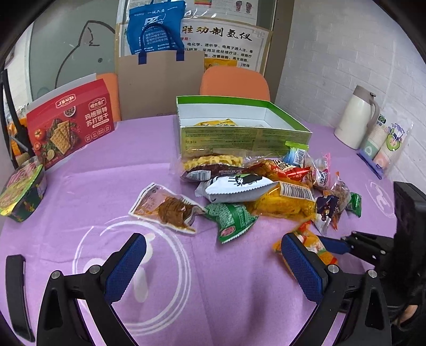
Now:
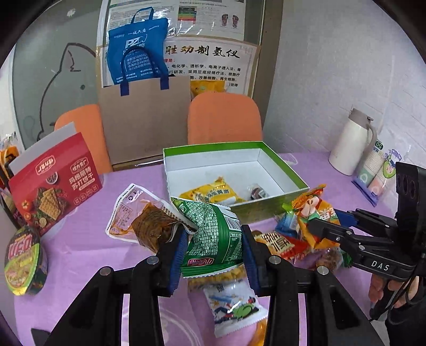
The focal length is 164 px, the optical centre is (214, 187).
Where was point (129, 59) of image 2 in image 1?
[147, 34]
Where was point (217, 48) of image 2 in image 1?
[231, 31]
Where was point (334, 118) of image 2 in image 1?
[340, 97]
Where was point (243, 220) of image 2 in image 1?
[248, 150]
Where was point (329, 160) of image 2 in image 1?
[335, 133]
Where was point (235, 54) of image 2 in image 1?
[247, 36]
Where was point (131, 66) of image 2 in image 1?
[149, 41]
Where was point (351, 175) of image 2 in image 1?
[356, 149]
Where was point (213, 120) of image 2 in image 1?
[224, 89]
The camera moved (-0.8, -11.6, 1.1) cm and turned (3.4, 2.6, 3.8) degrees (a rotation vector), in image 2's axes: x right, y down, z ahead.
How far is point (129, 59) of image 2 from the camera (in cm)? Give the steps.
In image 1: (147, 34)
Lens distortion: too large to triangulate
Depth by eye ≈ 51.5 cm
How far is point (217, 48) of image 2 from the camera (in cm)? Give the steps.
In image 1: (231, 31)
Lens distortion: too large to triangulate
Depth by eye ≈ 68.9 cm
